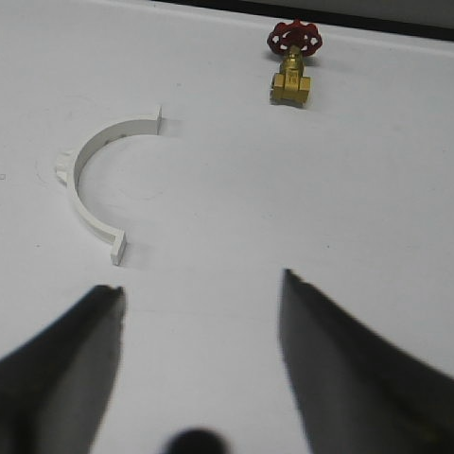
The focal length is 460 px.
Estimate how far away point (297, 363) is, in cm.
10.7
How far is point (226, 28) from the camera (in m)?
0.496
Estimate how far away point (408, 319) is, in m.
0.348
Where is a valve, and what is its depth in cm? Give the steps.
Location: (296, 40)
Opposite edges: (288, 99), (297, 19)
Size in pixels = sqrt((297 - 288)^2 + (99 - 19)^2) = 81 px
Actual size ≈ 7.3 cm
Distance from the camera = focal length * actual size / size in pixels = 460 * 7.3 / 81 = 41.5 cm
